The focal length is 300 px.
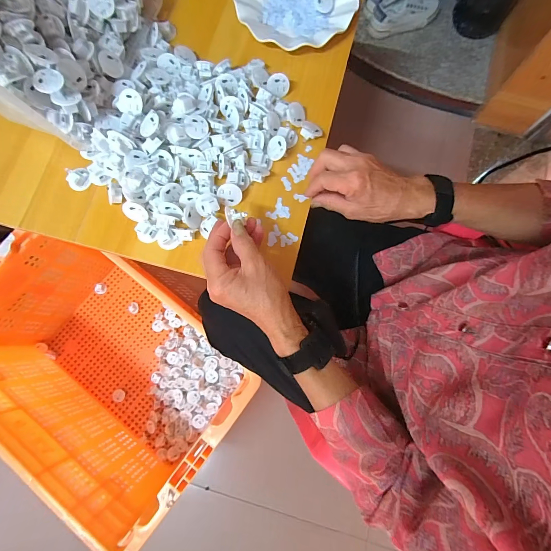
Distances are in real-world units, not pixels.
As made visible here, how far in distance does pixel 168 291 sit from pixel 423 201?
1.518 feet

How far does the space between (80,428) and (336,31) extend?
0.94 m

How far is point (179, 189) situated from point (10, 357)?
0.71m

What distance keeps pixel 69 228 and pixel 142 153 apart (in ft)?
0.47

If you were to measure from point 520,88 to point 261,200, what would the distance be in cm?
94.0

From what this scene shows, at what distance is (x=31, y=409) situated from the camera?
0.65 metres

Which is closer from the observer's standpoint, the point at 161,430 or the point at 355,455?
the point at 355,455

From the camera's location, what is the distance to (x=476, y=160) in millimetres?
993

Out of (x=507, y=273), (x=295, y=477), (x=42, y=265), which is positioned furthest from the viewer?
(x=295, y=477)

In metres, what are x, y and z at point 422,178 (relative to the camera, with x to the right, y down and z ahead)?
(0.181, -0.119, 0.369)

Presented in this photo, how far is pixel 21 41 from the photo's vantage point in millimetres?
344

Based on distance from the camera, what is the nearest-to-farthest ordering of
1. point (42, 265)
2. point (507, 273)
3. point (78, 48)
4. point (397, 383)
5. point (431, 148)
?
point (507, 273) < point (397, 383) < point (78, 48) < point (42, 265) < point (431, 148)

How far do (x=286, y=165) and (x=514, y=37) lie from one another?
108.7 centimetres

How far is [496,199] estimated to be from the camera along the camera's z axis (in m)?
0.35

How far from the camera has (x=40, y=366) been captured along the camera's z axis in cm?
79.5

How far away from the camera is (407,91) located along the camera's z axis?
1.01m

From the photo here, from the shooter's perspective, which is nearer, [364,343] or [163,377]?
[364,343]

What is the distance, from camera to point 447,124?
1034 millimetres

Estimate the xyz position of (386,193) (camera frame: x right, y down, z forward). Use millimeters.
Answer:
(129, -96, 350)

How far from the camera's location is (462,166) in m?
1.08

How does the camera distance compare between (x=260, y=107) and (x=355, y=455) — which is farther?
(x=260, y=107)

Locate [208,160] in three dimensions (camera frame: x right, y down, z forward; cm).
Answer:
(-9.1, -15.7, 41.1)

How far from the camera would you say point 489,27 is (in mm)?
980
